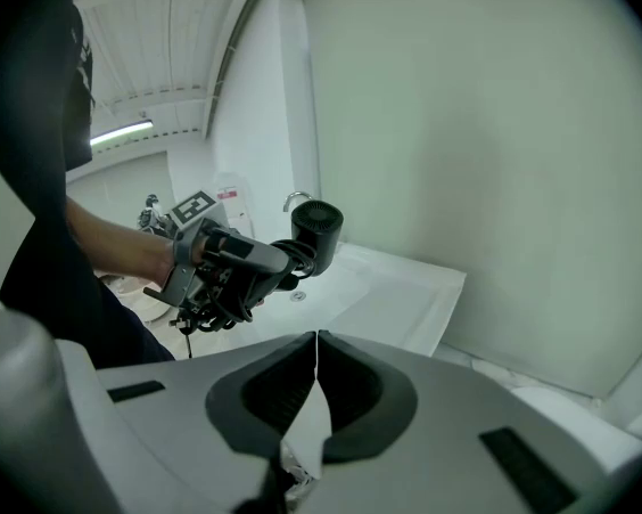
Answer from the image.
Compared to point (397, 249), how much farther from the lens is point (313, 144)? Reply in plain English.
Measured from the camera, point (313, 144) sits behind point (397, 249) by 0.138 m.

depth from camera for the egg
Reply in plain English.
I can't find the egg in this picture.

